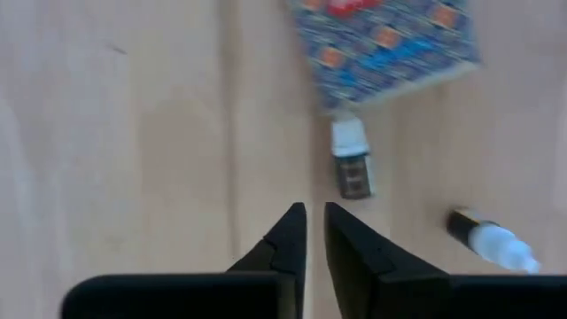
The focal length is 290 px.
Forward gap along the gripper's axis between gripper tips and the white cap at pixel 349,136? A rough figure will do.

2 inches.

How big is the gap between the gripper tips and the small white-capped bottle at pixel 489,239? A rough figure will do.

4 inches.

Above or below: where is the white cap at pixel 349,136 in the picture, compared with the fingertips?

In the picture, the white cap at pixel 349,136 is above the fingertips.

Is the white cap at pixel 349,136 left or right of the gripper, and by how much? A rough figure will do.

Right: 1 inch.

